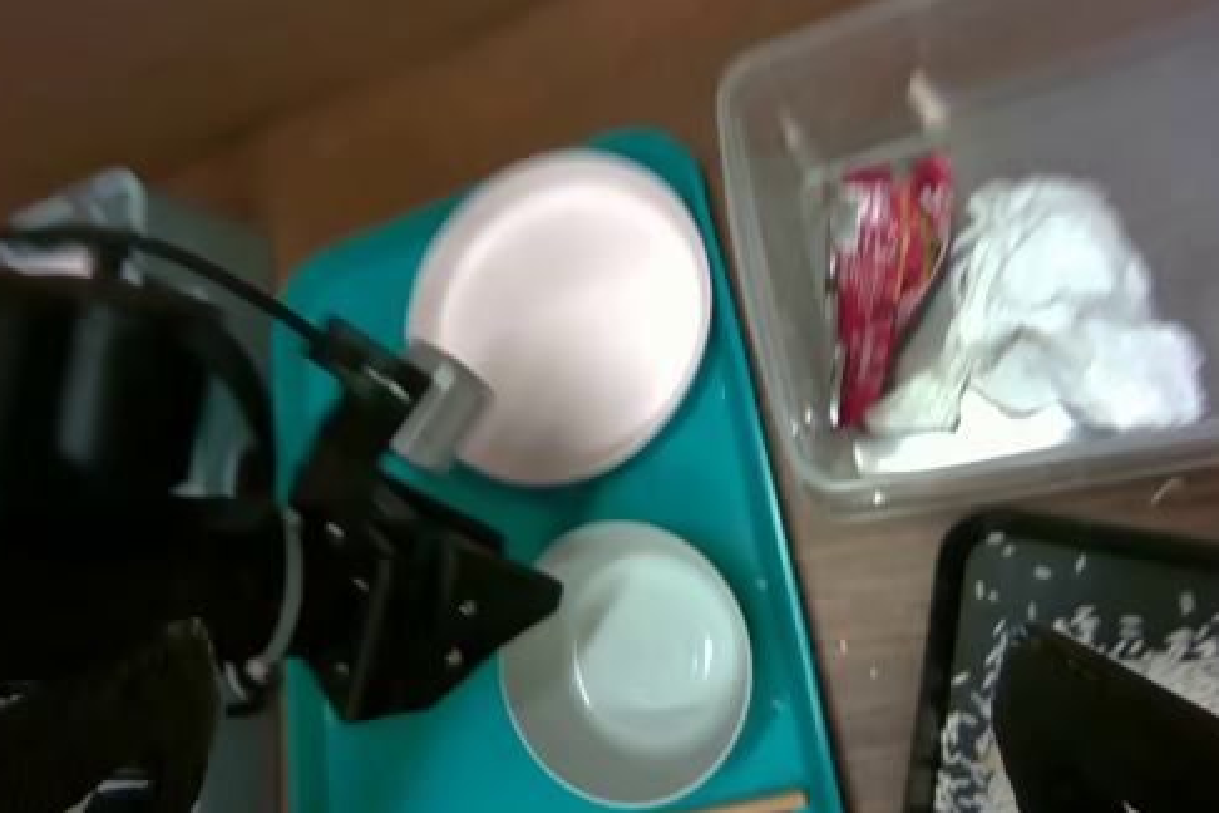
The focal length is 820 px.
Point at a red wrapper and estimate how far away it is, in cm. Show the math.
Position in the image: (891, 219)
Opposite edges: (833, 287), (928, 291)
Size in pixels = sqrt((928 - 833)**2 + (291 - 287)**2) = 95 px
Real size ~ 4.2 cm
Distance = focal length * real size / size in pixels = 820 * 4.2 / 95 = 36.3 cm
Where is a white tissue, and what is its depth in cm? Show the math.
Position in the image: (1057, 340)
Opposite edges: (1031, 179), (1036, 410)
Size in pixels = sqrt((1036 - 1031)**2 + (410 - 179)**2) = 231 px
Real size ~ 9.8 cm
Distance = focal length * real size / size in pixels = 820 * 9.8 / 231 = 34.8 cm
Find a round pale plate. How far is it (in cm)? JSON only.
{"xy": [563, 282], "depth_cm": 46.8}
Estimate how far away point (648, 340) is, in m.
0.44
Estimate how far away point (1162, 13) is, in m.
0.35
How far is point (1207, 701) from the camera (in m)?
0.31
